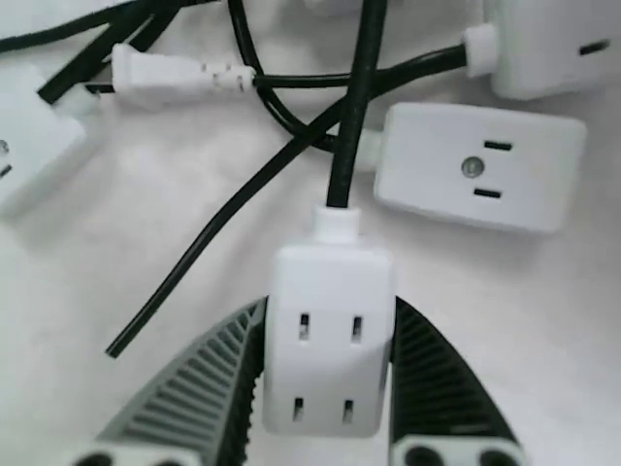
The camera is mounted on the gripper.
### Distance from camera: which is greater, the spot at pixel (550, 413) or the spot at pixel (337, 320)? Return JSON.
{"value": "spot at pixel (550, 413)"}

### Tell me how far into the scene the loose two-prong plug near (170, 73) sits, measured from the camera. Report lengths in centimeters. Return JSON.
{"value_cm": 12.9}

### The spot at pixel (309, 16) is it farther from camera than the white outlet socket near (329, 360)? Return JSON.
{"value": true}

### whether the spot at pixel (469, 251) is farther from the viewer than the spot at pixel (376, 356)
Return JSON.
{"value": true}

